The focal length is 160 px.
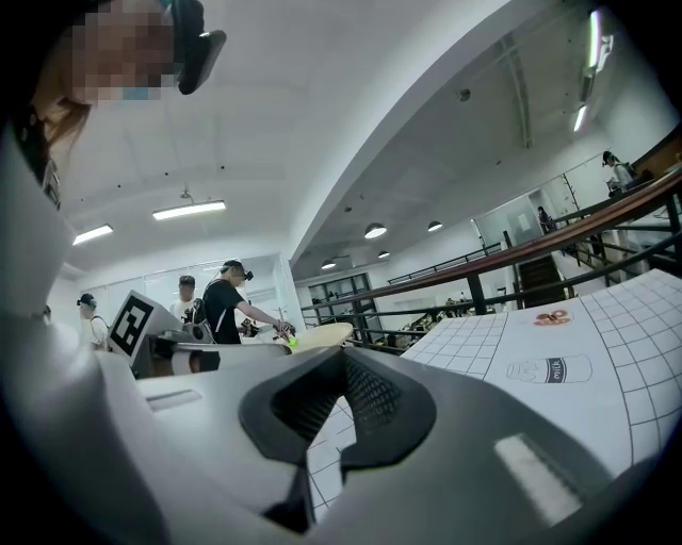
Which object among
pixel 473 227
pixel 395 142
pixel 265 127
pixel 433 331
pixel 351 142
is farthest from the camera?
pixel 473 227

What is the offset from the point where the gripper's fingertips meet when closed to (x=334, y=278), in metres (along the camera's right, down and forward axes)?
(-0.316, 0.301, 4.974)

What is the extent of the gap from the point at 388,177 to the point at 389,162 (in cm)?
40.3

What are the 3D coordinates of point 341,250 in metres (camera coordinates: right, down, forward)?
(-0.088, -0.552, 5.283)

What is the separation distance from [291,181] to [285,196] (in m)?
0.522

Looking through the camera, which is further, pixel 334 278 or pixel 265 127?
pixel 334 278

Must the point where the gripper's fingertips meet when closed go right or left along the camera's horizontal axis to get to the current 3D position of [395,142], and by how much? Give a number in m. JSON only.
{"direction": "right", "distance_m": 0.862}

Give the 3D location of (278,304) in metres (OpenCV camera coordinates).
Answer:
(-1.331, 0.768, 3.076)

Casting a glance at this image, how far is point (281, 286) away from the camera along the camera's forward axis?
10.020ft

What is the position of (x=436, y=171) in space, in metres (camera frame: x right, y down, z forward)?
(2.083, -2.161, 3.020)

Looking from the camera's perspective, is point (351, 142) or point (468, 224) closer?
point (351, 142)

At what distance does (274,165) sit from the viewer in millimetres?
2271

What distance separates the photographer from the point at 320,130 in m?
1.340

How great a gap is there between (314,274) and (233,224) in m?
2.643

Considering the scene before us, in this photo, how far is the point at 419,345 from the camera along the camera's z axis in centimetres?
51.1

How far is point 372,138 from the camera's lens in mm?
869

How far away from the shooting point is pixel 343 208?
360.3 cm

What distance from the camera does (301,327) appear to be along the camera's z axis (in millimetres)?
2878

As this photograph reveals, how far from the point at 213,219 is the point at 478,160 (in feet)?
19.214

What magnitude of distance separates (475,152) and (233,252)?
5393 millimetres

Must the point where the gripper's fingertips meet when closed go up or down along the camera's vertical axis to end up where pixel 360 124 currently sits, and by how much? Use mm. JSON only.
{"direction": "up", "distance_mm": 1056}

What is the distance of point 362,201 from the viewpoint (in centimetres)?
363.8

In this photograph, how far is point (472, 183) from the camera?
333.7 cm

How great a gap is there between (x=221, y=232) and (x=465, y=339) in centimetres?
362.6

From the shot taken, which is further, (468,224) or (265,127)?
(468,224)

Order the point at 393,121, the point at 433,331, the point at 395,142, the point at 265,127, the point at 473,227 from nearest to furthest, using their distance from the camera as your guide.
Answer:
the point at 433,331 → the point at 393,121 → the point at 265,127 → the point at 395,142 → the point at 473,227

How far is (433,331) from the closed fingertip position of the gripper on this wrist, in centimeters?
63.3
